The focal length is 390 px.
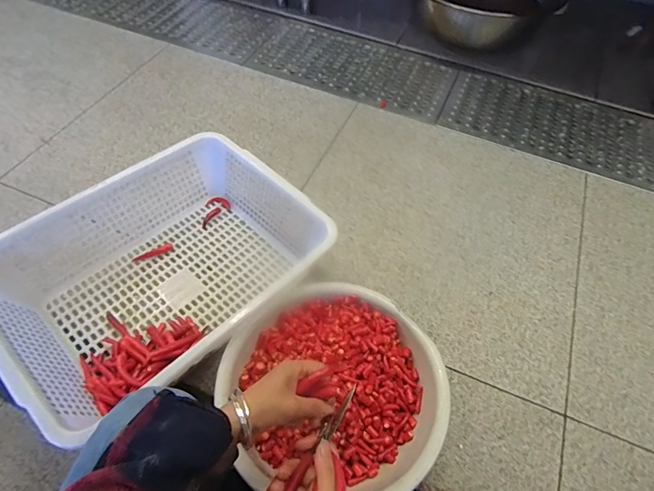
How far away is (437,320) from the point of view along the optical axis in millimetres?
706

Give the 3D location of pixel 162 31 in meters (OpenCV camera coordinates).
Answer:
(-0.486, -0.636, 1.193)

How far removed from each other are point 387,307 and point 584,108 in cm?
86.1

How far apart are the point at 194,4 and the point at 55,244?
0.96 metres

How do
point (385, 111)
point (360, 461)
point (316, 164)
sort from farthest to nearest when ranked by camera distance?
point (385, 111) → point (316, 164) → point (360, 461)

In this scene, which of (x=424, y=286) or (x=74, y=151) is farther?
(x=74, y=151)

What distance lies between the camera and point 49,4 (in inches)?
49.29

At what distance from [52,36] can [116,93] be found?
13.34 inches

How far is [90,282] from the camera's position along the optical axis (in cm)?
71.6

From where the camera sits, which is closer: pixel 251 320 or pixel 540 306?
pixel 251 320

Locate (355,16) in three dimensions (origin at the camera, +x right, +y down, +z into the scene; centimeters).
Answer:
(12.1, -94.4, 161.5)

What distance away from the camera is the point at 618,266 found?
765 millimetres

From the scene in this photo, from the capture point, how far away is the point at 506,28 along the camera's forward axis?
107.9cm

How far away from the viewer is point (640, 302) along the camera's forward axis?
28.48 inches

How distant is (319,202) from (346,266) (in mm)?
163

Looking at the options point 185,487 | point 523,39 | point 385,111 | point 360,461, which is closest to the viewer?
point 185,487

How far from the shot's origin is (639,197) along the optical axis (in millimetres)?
859

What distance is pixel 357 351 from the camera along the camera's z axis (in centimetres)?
58.4

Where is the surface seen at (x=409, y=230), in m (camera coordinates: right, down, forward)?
(0.173, -0.031, 0.807)

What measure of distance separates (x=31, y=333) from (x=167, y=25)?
997mm

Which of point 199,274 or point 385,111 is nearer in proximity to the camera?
point 199,274

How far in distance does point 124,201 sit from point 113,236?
71 millimetres

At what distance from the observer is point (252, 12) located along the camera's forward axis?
4.134ft
